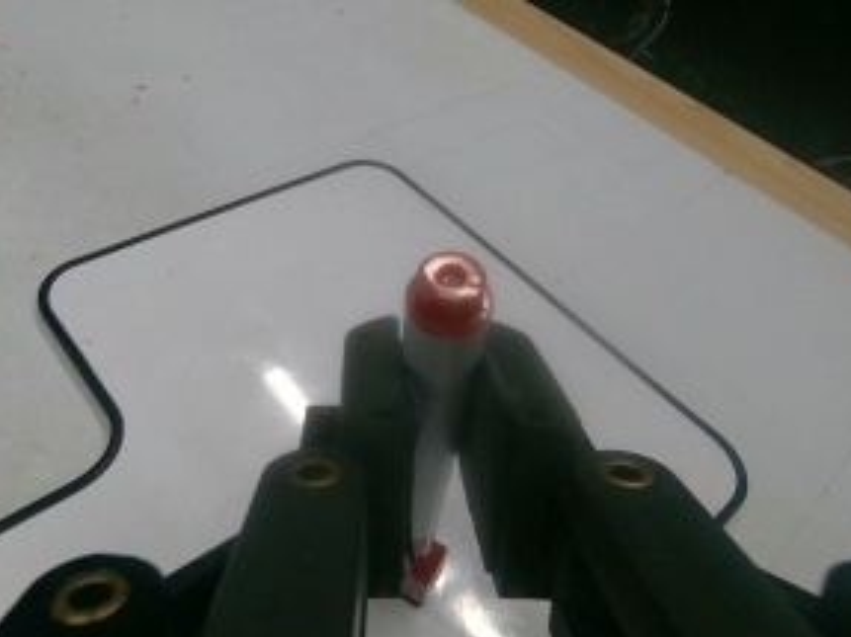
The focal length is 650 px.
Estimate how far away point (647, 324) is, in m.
0.26
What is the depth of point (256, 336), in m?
0.22
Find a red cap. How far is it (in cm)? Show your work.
Position in the image: (446, 291)
Edge pixels: (449, 253), (449, 336)
Size in the image = 336 − 253 = 83 px
True size ≈ 1.1 cm
Depth = focal length × true size / size in the image = 650 × 1.1 / 83 = 8.6 cm
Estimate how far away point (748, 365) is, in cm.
25.3
